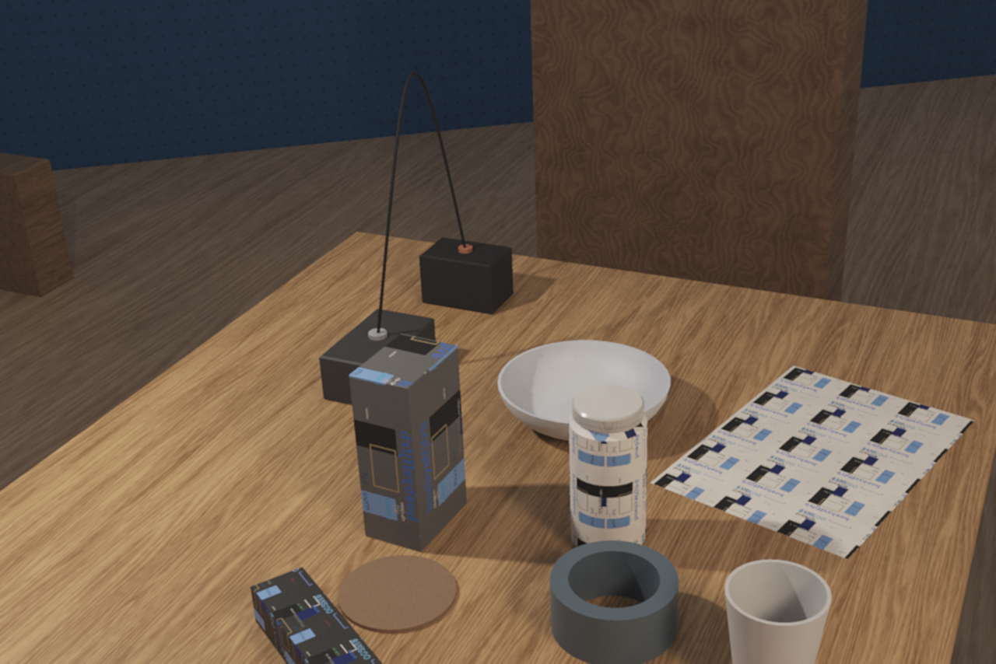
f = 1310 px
(1) depth of the box located at (409, 440)
Measure in centimeters. No need to be exact. Spell it out.
Solution: one hundred fifteen centimetres
(2) depth of the jar located at (608, 465)
Measure in centimeters. No need to be exact. Spell it out.
Solution: one hundred thirteen centimetres
(3) depth of the bowl located at (574, 371)
Measure in centimeters. No need to be exact. Spell it out.
Solution: one hundred forty-six centimetres
(4) depth of the point at (917, 6)
Measure in centimeters. No need to be exact. Spell it out.
Solution: four hundred forty-five centimetres
(5) depth of the coaster located at (397, 594)
Measure in centimeters. No need to be exact. Spell it out.
Solution: one hundred fourteen centimetres
